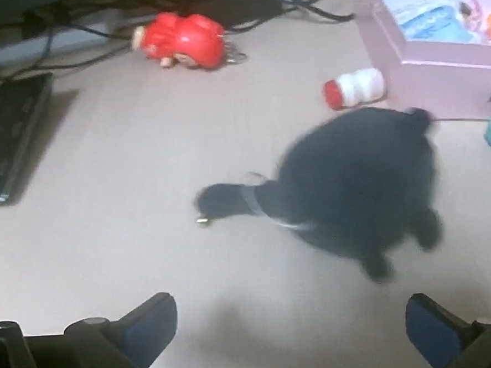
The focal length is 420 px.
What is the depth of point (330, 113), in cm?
30.3
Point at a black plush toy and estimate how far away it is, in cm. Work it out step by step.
Pixel: (360, 187)
Edges: (196, 210), (434, 189)
Span in the image = sqrt((434 - 196)^2 + (210 - 189)^2) = 239 px
Real span ≈ 14.5 cm
Distance = focal length * real span / span in the image = 420 * 14.5 / 239 = 25.5 cm
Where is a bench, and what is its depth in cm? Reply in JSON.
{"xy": [122, 265], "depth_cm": 21.7}
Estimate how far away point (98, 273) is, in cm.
21.2
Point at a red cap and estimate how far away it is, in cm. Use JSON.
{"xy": [332, 95], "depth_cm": 29.6}
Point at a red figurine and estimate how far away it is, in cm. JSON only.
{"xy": [183, 42], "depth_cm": 33.0}
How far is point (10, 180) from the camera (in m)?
0.243
